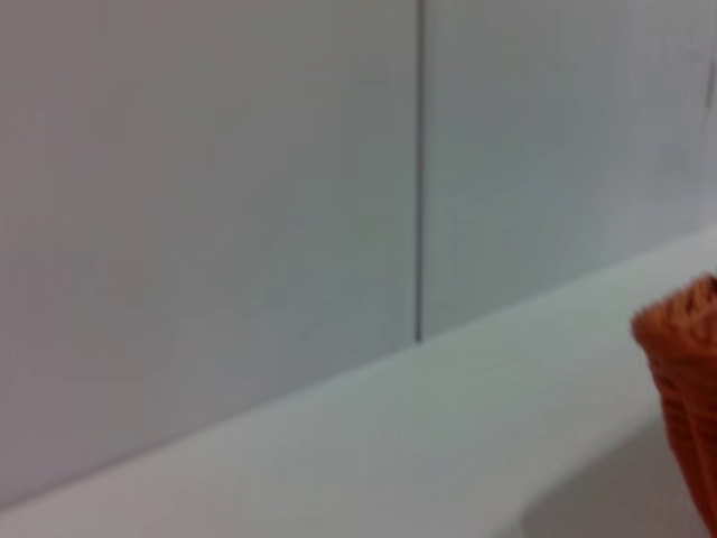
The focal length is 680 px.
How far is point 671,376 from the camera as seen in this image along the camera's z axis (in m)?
0.229

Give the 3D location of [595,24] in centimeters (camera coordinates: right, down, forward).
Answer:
(19.9, -20.2, 56.2)

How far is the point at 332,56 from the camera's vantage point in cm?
41.5

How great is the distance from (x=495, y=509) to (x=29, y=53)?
0.318 m

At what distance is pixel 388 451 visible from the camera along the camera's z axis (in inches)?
16.14

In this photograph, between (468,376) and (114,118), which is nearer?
(114,118)

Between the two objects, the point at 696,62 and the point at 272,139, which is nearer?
the point at 272,139

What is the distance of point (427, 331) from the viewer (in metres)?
0.541

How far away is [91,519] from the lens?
0.360 meters

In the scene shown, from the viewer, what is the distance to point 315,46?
40.6cm

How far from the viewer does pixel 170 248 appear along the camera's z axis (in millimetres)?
385

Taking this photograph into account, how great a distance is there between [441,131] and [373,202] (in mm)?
75

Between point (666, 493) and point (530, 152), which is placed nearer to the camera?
point (666, 493)

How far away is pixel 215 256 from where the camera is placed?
40.5cm

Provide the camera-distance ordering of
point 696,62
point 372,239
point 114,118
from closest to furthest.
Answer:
1. point 114,118
2. point 372,239
3. point 696,62

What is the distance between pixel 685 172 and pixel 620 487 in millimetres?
470

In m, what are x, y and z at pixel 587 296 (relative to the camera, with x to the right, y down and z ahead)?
(0.216, 0.022, 0.628)

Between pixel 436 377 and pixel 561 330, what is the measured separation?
5.28 inches

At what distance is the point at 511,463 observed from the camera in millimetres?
395

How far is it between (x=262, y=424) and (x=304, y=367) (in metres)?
0.051

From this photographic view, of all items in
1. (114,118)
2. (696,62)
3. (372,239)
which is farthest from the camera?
(696,62)

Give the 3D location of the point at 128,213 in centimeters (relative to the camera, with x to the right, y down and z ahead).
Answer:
(-11.8, -3.1, 36.5)

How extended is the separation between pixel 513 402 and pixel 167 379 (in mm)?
225
